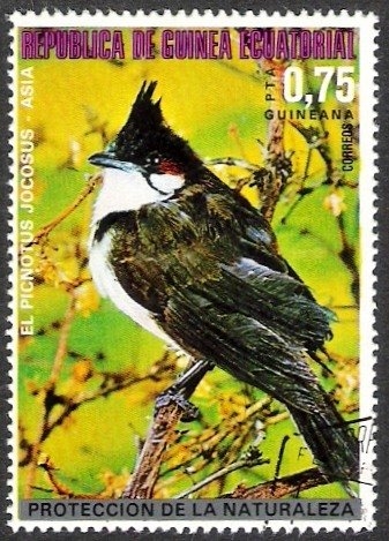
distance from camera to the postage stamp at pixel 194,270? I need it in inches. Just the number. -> 4
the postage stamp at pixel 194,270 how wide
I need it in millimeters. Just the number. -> 34
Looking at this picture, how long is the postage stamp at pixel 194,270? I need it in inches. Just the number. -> 2
